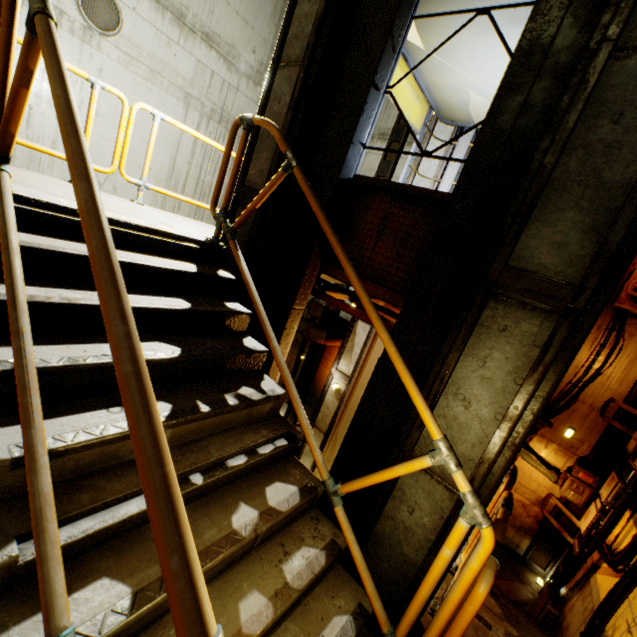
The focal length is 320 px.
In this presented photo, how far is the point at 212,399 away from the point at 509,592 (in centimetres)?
800

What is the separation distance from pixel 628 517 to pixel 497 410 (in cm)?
561

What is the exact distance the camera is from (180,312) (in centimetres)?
268

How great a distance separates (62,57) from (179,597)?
7.01 feet

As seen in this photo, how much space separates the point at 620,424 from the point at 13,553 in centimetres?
896

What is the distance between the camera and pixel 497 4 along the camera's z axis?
328 centimetres

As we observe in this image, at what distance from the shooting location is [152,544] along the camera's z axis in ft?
5.87

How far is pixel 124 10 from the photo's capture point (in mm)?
6789

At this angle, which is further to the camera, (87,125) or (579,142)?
(87,125)

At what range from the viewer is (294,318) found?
3924 mm

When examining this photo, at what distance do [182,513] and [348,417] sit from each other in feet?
23.1

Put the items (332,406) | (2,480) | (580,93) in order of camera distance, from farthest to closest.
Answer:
(332,406) > (580,93) > (2,480)

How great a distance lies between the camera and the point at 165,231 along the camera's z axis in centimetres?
317

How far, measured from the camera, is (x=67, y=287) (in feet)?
7.44

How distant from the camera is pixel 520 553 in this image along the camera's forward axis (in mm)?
7656

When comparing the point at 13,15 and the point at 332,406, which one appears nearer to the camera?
the point at 13,15

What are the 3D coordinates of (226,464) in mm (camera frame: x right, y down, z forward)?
(-666, 1055, 2305)

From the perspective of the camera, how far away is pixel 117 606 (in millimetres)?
1485

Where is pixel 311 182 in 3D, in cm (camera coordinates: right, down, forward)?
(-9, -156, 366)

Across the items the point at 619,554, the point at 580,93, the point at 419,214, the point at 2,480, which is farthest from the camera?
the point at 619,554

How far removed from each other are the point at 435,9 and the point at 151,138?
13.2ft

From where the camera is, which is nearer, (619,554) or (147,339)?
(147,339)

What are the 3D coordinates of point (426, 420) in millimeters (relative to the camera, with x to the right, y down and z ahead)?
(703, 664, 2072)
